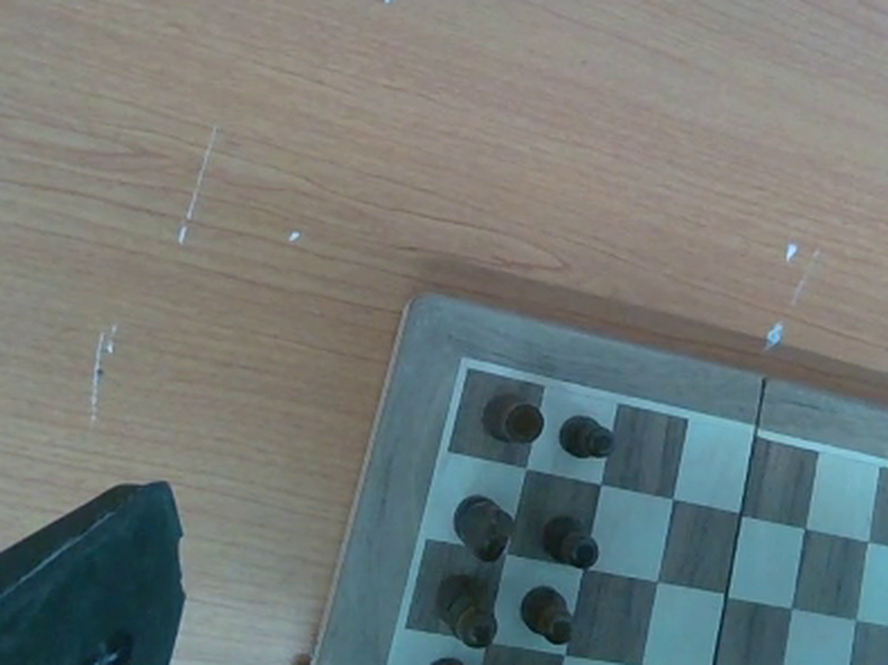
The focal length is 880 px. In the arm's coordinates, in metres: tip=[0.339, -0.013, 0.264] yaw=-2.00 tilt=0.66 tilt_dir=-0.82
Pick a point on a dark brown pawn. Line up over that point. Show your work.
Dark brown pawn: pixel (569, 544)
Going straight down, the gripper lands at: (372, 425)
Offset right in the image ~ 0.068 m
Offset up in the image ~ -0.041 m
Image right, in the arm's axes = (cos(yaw), sin(yaw)) = (cos(-2.00), sin(-2.00)) = (-0.416, -0.909)
Image up, in the arm's axes = (-sin(yaw), cos(yaw)) = (0.909, -0.416)
Move = offset right * image right + offset up * image up = 0.068 * (-0.416, -0.909) + (-0.041) * (0.909, -0.416) = (-0.066, -0.045) m
Target = tip + move = (0.339, -0.013) + (-0.066, -0.045) = (0.273, -0.058) m
Length of the move = sqrt((-0.066)**2 + (-0.045)**2) = 0.080 m
Lined up to begin with (within 0.02 m)? 0.080 >= 0.02, so no
